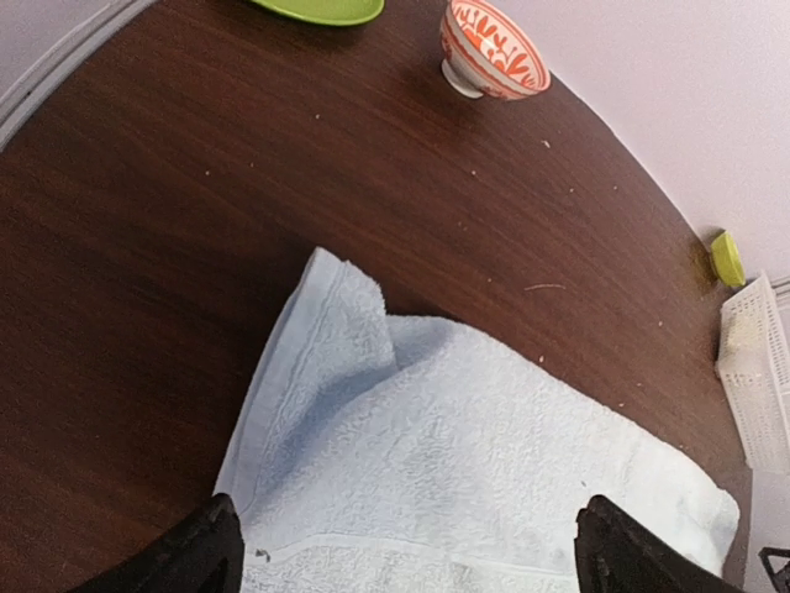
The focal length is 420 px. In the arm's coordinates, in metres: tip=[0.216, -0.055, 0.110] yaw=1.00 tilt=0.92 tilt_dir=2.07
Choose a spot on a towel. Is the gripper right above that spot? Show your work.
Towel: pixel (407, 456)
Going straight down, the gripper lands at: (296, 490)
Offset right in the image ≈ 0.062 m
Offset up in the image ≈ 0.017 m
Image right, in the arm's axes = (cos(yaw), sin(yaw)) = (cos(1.00), sin(1.00)) = (0.540, 0.841)
Image up, in the arm's axes = (-sin(yaw), cos(yaw)) = (-0.841, 0.540)
Move = offset right × image right + offset up × image up = 0.062 × (0.540, 0.841) + 0.017 × (-0.841, 0.540) = (0.019, 0.061) m
New position = tip + move = (0.216, -0.055) + (0.019, 0.061) = (0.235, 0.006) m
Length of the move = √(0.019² + 0.061²) = 0.064 m
Lined up (within 0.02 m)? 0.064 ≥ 0.02, so no
